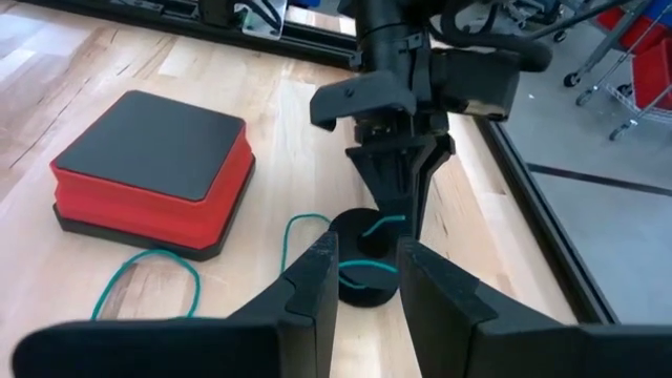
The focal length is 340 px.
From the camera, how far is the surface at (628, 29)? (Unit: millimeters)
About 2447 mm.

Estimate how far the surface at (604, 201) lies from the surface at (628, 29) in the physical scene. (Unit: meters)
About 1.55 m.

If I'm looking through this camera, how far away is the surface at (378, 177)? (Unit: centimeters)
About 23 cm.

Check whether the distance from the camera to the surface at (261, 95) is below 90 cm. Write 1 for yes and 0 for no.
1

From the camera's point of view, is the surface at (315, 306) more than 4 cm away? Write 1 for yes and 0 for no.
1

